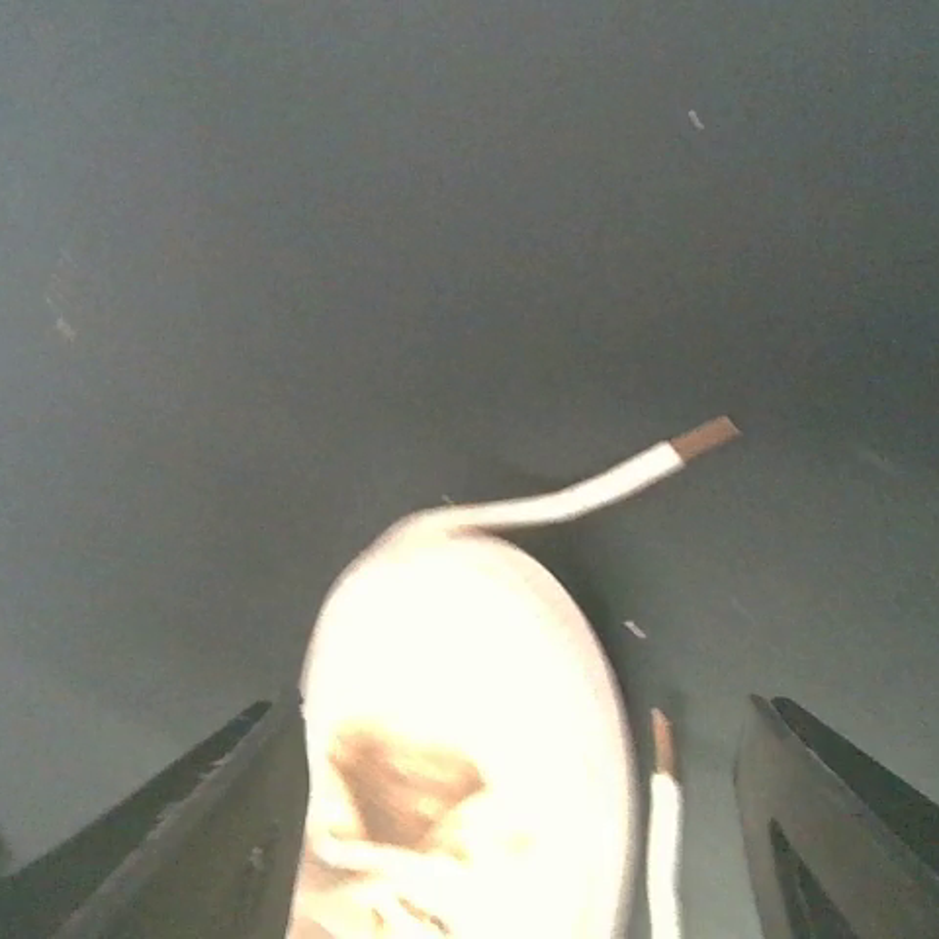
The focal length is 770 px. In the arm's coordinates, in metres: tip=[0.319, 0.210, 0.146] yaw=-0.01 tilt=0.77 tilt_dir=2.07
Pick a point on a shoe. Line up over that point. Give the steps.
Shoe: pixel (476, 793)
Going straight down, the gripper lands at: (732, 675)
Offset right in the image ≈ -0.064 m
Offset up in the image ≈ -0.031 m
Image right, in the arm's axes = (cos(yaw), sin(yaw)) = (cos(-0.01), sin(-0.01)) = (1.000, -0.010)
Image up, in the arm's axes = (-sin(yaw), cos(yaw)) = (0.010, 1.000)
Move = offset right × image right + offset up × image up = -0.064 × (1.000, -0.010) + (-0.031) × (0.010, 1.000) = (-0.064, -0.030) m
Target = tip + move = (0.319, 0.210) + (-0.064, -0.030) = (0.255, 0.180) m
Distance to move = √((-0.064)² + (-0.030)²) = 0.071 m
Already lined up (within 0.02 m)? 0.071 ≥ 0.02, so no
